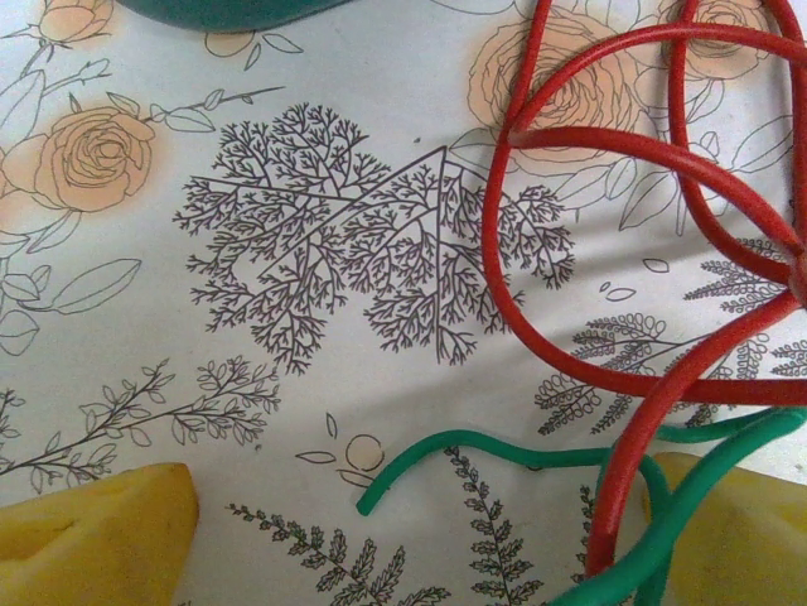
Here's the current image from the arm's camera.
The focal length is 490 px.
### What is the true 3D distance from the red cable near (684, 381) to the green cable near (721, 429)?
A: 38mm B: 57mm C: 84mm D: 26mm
A

